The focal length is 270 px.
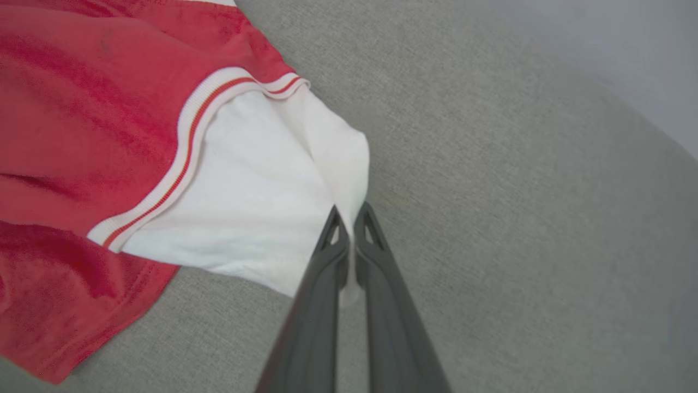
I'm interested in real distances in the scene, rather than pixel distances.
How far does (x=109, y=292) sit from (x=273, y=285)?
0.101 metres

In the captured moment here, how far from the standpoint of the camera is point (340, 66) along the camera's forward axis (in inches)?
7.59

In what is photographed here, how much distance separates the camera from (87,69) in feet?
0.501

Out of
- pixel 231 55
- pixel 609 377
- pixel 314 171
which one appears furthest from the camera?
pixel 609 377

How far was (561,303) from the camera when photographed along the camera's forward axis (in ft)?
0.622

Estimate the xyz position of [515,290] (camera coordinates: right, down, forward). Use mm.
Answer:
(120, 69, 185)

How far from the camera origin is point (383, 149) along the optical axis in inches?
7.32

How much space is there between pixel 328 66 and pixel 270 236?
0.128m

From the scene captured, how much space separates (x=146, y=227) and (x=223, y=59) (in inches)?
4.36

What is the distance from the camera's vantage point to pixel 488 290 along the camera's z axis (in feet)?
0.599

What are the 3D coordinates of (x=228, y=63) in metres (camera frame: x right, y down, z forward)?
(-0.071, -0.077, 0.156)

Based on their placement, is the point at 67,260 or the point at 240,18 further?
the point at 240,18

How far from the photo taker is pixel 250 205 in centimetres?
15.2

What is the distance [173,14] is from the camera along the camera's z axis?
179 mm

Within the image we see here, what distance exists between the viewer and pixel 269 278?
151 mm

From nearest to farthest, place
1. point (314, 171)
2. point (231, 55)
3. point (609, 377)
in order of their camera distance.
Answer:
point (314, 171) < point (231, 55) < point (609, 377)

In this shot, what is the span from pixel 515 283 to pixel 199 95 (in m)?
0.242

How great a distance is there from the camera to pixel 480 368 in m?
0.177

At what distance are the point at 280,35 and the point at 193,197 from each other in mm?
130

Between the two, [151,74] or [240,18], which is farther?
[240,18]

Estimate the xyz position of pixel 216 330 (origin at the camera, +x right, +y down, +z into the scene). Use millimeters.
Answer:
(-82, 86, 162)

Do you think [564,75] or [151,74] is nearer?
[151,74]

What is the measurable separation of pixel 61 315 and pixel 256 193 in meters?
0.140
